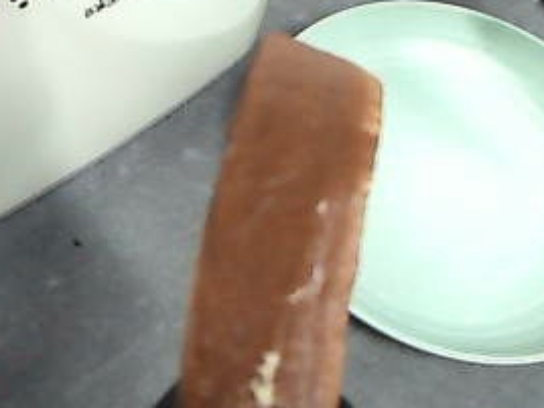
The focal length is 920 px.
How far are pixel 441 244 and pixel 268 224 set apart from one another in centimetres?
37.0

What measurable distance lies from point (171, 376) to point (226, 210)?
31.3 cm

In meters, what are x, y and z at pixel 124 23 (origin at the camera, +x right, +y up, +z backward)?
(-0.054, 0.067, -0.336)

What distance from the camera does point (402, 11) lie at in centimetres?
48.9

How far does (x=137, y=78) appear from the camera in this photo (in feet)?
1.237

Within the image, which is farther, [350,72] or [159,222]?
[159,222]

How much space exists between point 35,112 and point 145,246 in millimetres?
96

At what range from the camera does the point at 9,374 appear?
371 mm

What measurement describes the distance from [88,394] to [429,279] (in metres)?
0.162

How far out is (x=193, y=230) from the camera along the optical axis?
1.382 ft

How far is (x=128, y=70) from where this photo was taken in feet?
1.205

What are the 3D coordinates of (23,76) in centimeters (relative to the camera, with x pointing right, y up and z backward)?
(-8.6, 4.4, -31.4)

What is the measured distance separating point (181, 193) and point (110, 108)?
6.5 centimetres

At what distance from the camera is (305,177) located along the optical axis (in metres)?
0.082

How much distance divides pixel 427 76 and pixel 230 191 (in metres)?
0.425

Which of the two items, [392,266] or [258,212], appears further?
[392,266]

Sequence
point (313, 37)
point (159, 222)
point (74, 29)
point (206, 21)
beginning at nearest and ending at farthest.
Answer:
point (74, 29) < point (206, 21) < point (159, 222) < point (313, 37)

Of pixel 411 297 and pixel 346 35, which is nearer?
pixel 411 297

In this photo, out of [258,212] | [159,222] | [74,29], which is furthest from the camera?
[159,222]

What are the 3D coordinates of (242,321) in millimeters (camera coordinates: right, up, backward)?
(-2, -10, -78)

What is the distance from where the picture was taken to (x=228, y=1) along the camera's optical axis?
0.392 m

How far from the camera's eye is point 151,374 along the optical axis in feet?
1.255

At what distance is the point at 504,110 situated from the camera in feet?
1.614
